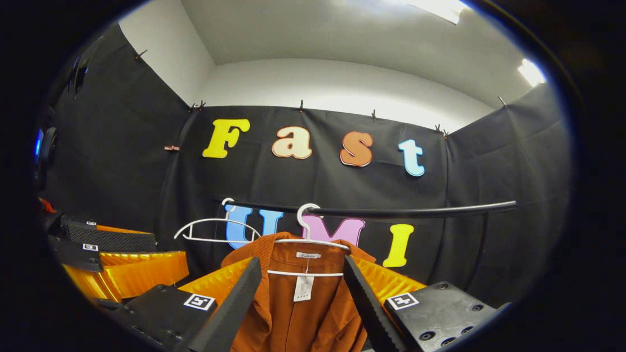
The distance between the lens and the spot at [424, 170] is 39.5 inches.
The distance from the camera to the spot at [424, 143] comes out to 42.7 inches.
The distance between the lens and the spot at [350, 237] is 32.7 inches.
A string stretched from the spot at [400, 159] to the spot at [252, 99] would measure 57.1 inches.
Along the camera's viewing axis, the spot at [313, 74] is 67.5 inches out.
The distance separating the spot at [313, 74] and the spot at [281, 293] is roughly 83.2 inches.
